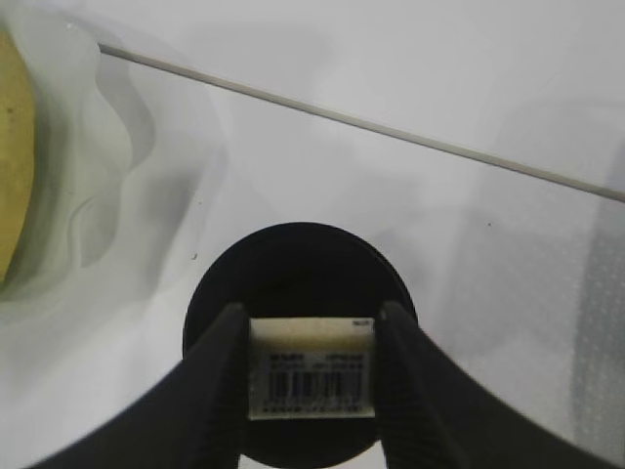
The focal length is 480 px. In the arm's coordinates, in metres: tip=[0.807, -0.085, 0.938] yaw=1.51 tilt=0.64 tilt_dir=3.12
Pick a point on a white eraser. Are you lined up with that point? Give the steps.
White eraser: at (313, 368)
Where the gripper would land, going straight down: (309, 316)
Error right in the image: about 0.001 m
Error up in the image: about -0.012 m
Image right, in the arm's axes = (cos(yaw), sin(yaw)) = (cos(1.51), sin(1.51)) = (0.061, 0.998)
Image up, in the arm's axes = (-sin(yaw), cos(yaw)) = (-0.998, 0.061)
Move = error right * image right + error up * image up = 0.001 * (0.061, 0.998) + (-0.012) * (-0.998, 0.061) = (0.012, 0.000) m
Target = tip + move = (0.807, -0.085) + (0.012, 0.000) = (0.819, -0.085) m
Length of the move = sqrt(0.012^2 + 0.000^2) = 0.012 m
Lined up (within 0.02 m)? 0.012 < 0.02, so yes
